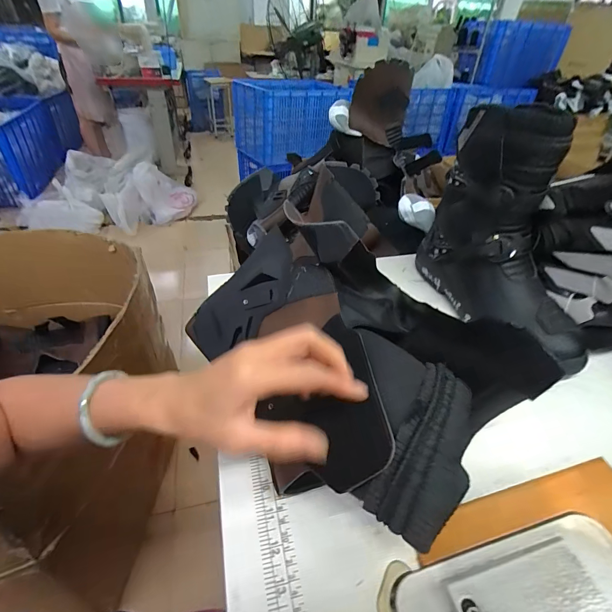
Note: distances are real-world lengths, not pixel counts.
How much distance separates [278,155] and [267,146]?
10.3 centimetres

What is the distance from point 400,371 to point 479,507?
0.141m

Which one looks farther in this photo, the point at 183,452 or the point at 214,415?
the point at 183,452

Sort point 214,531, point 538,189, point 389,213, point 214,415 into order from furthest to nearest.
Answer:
point 214,531 → point 389,213 → point 538,189 → point 214,415

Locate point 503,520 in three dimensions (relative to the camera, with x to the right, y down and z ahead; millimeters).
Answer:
(166, 180, 297)

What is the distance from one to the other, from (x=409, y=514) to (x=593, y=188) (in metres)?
0.477

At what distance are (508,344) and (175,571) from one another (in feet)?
3.711

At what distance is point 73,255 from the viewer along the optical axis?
100.9 centimetres

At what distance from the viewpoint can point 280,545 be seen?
0.290m

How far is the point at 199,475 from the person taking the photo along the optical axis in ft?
3.998

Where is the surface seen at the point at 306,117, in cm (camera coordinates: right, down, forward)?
(0.2, -138.0, 258.9)

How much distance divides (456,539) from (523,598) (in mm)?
53

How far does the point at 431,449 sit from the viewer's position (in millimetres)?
254

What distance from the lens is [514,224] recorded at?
45.7cm

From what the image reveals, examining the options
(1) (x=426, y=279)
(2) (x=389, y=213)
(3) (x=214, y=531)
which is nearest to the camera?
(1) (x=426, y=279)

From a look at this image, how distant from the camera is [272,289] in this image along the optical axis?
37.5 centimetres

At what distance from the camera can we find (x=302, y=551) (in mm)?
287

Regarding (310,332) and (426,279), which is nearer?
(310,332)

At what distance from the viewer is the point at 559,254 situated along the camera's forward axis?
47.1cm

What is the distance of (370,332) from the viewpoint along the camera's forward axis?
32.3 cm

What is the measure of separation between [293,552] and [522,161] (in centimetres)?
46.4

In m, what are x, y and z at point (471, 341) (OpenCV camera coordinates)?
(0.153, 0.033, 0.328)

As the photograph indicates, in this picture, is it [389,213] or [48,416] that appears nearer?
[48,416]
